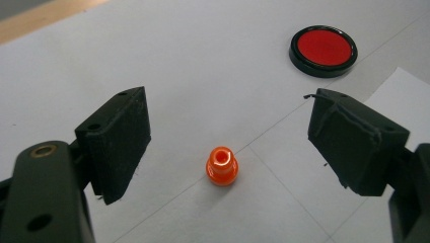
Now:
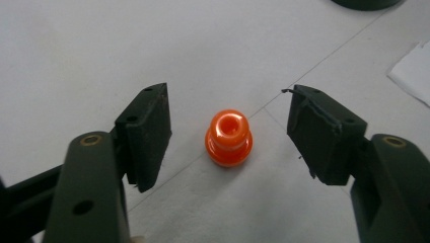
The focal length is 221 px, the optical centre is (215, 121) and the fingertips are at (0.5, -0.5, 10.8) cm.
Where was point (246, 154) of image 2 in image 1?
[234, 177]
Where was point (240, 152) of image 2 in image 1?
[230, 175]
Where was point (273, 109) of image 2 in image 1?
[255, 147]
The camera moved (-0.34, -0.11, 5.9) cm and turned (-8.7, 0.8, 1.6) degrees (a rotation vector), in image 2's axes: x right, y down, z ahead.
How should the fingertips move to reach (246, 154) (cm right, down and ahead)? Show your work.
Same point in image 1: (234, 177)
Lens distortion: small
Corrected for the turn = (234, 177) rotated by (8.7, -0.8, -1.6) degrees = (231, 142)
Shift in x = 231 − 246 = -15 px
Pixels from centre = 231 − 215 = 16 px
Depth = (focal length × move right − pixels from centre × move ahead) / shift = (221 × (-0.34) − 16 × 5.9) / (-15) = (-75.14 − 94.4) / (-15) = -169.54 / (-15) = 11.3 cm
Right of the camera = (x − centre x) × depth / focal length = (246 − 215) × 11.3 / 221 = 1.6 cm
Down from the camera = (y − centre y) × depth / focal length = (154 − 121) × 11.3 / 221 = 1.7 cm
From the fingertips = (right, down, depth) − fingertips = (1.6, 1.7, 11.3) − (0.5, -0.5, 10.8) = (1.1, 2.2, 0.5) cm
Would closing now pinch that exact spot? no
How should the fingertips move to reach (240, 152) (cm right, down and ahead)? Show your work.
Same point in image 1: (230, 175)
Lens distortion: small, but there's too little parallax to triangulate reliably
Estimated depth ≈ 11.6 cm
Right of the camera = (x − centre x) × depth / focal length = (240 − 215) × 11.6 / 221 = 1.3 cm
Down from the camera = (y − centre y) × depth / focal length = (152 − 121) × 11.6 / 221 = 1.6 cm
From the fingertips = (right, down, depth) − fingertips = (1.3, 1.6, 11.6) − (0.5, -0.5, 10.8) = (0.8, 2.1, 0.8) cm
Would closing now pinch that exact spot? no
